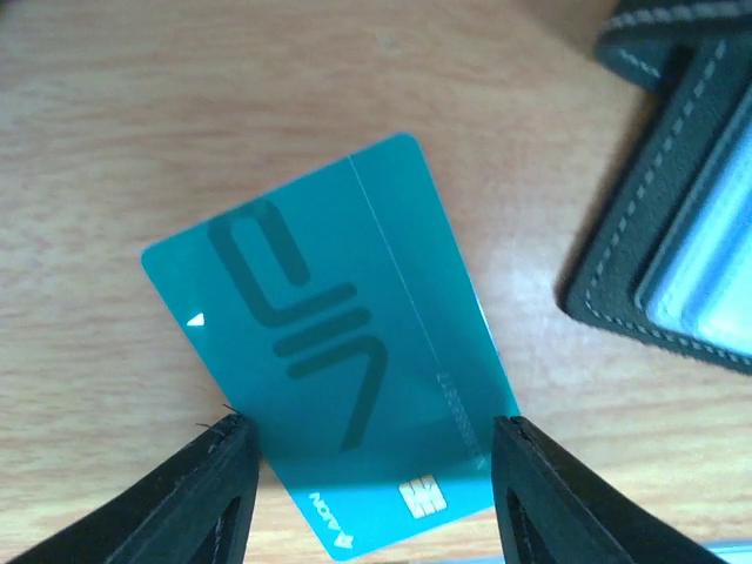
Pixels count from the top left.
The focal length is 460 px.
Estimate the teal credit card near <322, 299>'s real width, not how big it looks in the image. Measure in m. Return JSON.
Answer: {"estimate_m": 0.051}
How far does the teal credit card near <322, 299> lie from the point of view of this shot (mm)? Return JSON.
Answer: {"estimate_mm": 84}
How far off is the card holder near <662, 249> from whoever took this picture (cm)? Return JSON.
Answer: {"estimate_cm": 7.8}
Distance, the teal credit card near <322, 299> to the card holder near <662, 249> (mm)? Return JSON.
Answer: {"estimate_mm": 60}
